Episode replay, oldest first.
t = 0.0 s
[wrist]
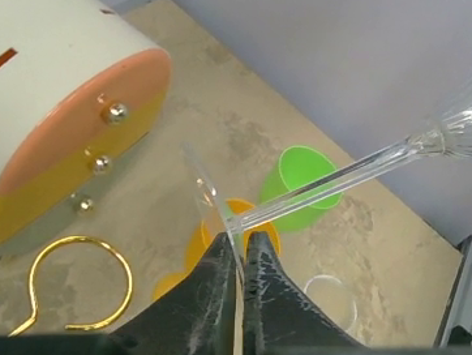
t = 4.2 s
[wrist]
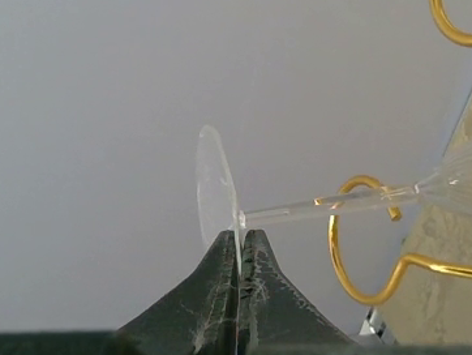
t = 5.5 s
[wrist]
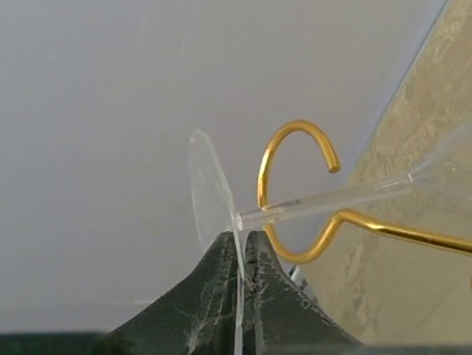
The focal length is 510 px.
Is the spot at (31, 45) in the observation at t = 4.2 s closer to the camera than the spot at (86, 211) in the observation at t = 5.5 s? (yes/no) Yes.
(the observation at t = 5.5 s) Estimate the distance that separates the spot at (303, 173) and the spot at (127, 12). 27.6 centimetres.
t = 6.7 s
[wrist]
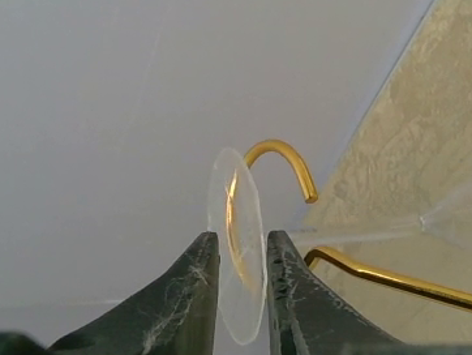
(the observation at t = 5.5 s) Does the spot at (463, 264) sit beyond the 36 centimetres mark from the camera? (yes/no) Yes.
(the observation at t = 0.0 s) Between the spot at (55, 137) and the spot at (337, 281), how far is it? 46.1 centimetres.
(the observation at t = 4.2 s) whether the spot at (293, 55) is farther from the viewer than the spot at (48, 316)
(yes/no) No.
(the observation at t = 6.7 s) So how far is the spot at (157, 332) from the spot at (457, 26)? 44.9 centimetres.
